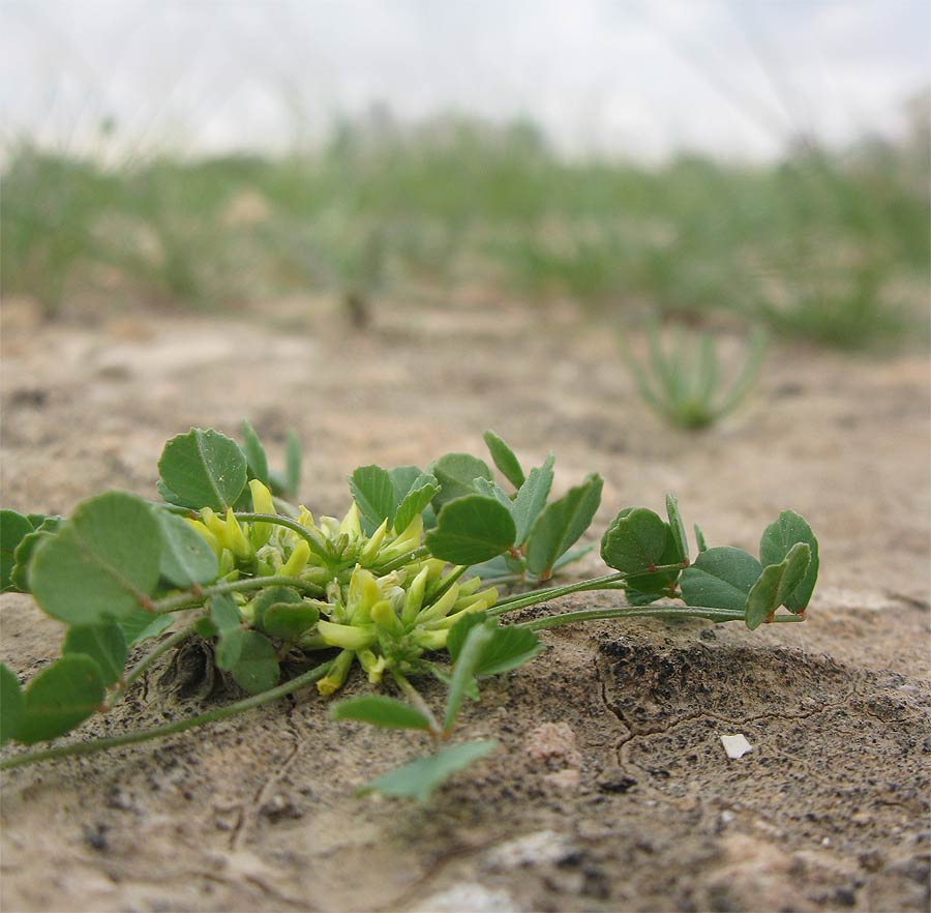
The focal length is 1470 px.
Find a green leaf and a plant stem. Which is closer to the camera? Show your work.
Green leaf: at (428, 771), depth ≈ 14.1 cm
Plant stem: at (644, 614), depth ≈ 17.1 cm
Depths: 14.1 < 17.1
Closer to the camera: green leaf
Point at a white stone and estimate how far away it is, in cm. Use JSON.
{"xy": [529, 851], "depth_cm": 14.3}
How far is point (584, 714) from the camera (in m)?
0.166
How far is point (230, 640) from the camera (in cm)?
15.5
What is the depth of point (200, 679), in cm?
17.0
